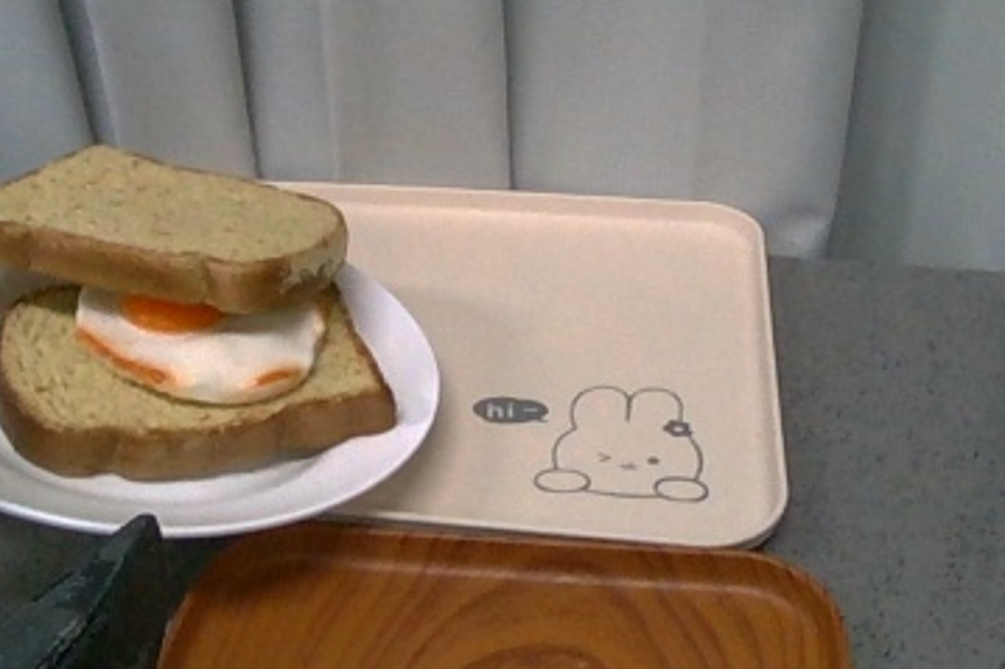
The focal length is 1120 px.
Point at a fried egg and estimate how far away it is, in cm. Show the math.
Pixel: (191, 351)
Edge pixels: (86, 342), (315, 357)
Size in pixels = √((315 - 86)² + (357 - 342)²) = 229 px
Actual size ≈ 8.7 cm
Distance from the camera = focal length · actual size / size in pixels = 1120 · 8.7 / 229 = 42.6 cm
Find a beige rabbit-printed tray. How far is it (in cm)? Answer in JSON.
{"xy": [603, 328], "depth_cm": 53.2}
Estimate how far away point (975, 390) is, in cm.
49.5
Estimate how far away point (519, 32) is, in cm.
58.3
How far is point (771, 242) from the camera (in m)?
0.609
